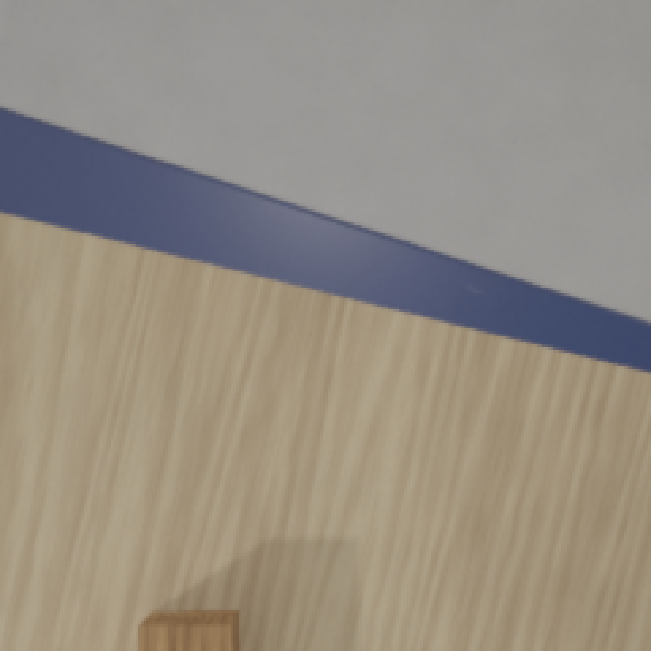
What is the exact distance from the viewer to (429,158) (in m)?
0.90

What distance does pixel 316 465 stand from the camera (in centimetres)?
22.3

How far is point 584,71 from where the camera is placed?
922 millimetres

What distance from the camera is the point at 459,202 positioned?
894 millimetres

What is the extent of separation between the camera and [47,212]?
23.6 centimetres

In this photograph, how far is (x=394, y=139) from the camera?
0.91 metres

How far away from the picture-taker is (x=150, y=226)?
23.5 centimetres

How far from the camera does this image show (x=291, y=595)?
21.6 cm
